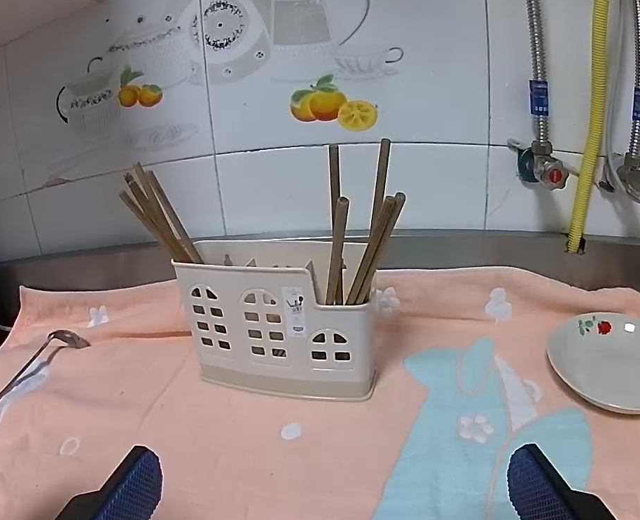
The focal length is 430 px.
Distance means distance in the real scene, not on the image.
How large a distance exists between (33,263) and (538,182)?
0.73 metres

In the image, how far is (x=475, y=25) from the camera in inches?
16.68

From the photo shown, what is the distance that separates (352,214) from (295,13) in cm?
25.8

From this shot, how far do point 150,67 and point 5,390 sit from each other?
17.51 inches

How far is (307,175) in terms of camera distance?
0.52 meters

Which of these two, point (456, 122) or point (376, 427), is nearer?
point (376, 427)

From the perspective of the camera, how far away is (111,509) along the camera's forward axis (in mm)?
74

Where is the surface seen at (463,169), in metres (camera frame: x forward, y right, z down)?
(0.492, 0.169, -0.113)

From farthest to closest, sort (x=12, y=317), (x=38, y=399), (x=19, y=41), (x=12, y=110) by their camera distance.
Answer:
(x=12, y=317) → (x=12, y=110) → (x=19, y=41) → (x=38, y=399)

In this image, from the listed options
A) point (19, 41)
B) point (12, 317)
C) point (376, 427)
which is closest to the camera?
point (376, 427)

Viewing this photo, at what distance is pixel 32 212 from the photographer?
0.57m

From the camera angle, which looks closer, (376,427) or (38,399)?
(376,427)

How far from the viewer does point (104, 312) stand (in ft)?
1.89

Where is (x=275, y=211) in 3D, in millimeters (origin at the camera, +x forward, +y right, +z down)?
(539, -56, -61)

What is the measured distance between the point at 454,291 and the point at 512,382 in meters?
0.14

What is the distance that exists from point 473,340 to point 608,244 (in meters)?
0.23

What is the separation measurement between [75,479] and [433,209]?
0.49 m

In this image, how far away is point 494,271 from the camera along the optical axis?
0.50 meters

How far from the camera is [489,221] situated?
0.51 meters

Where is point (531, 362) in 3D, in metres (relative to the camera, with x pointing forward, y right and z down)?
(0.439, 0.242, 0.110)

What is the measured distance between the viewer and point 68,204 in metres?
0.56

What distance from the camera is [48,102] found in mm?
501

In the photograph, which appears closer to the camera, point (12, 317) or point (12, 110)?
point (12, 110)
